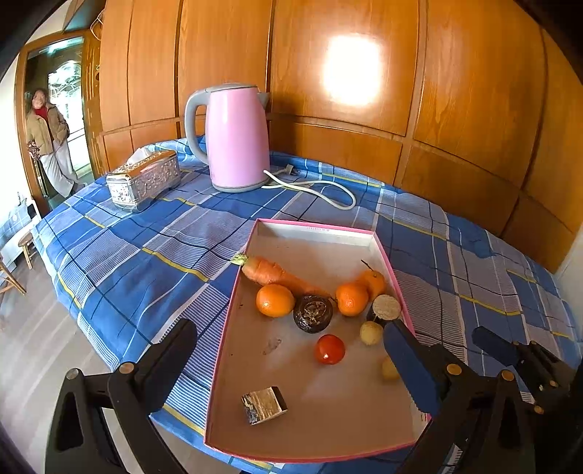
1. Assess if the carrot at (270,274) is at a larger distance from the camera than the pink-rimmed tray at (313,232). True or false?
false
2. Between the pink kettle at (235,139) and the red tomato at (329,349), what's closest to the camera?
the red tomato
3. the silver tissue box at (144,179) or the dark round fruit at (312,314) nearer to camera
the dark round fruit
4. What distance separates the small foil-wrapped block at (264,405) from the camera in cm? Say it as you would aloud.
fourteen centimetres
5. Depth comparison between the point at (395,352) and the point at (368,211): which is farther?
the point at (368,211)
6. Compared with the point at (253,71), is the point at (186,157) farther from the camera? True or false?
true
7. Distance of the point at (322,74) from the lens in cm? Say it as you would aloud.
forty-three centimetres
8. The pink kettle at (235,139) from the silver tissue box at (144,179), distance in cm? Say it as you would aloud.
twenty-two centimetres
